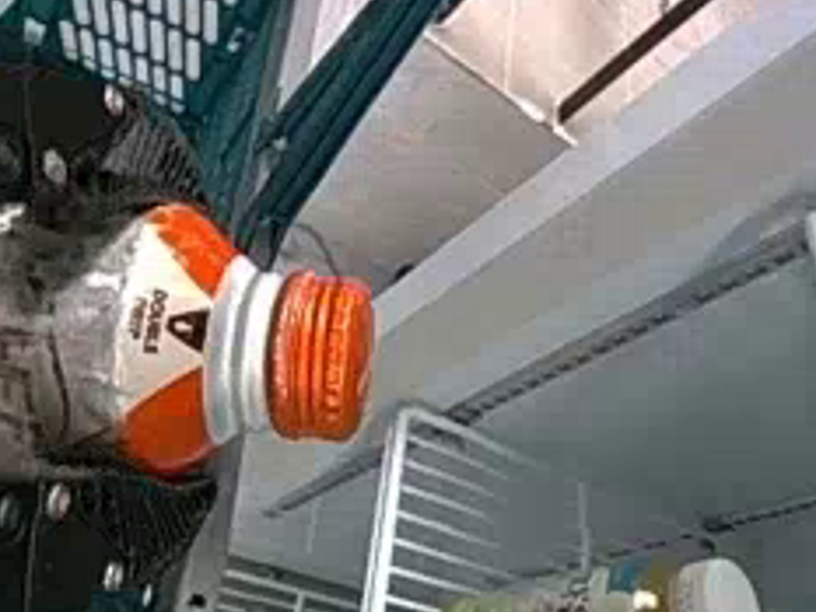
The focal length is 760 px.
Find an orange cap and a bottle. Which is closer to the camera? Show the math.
Orange cap: pixel (323, 316), depth ≈ 16.9 cm
Bottle: pixel (22, 358), depth ≈ 14.8 cm
Depths: 14.8 < 16.9
Closer: bottle
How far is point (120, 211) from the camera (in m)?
0.155
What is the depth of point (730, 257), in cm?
36.3
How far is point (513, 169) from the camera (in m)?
1.345
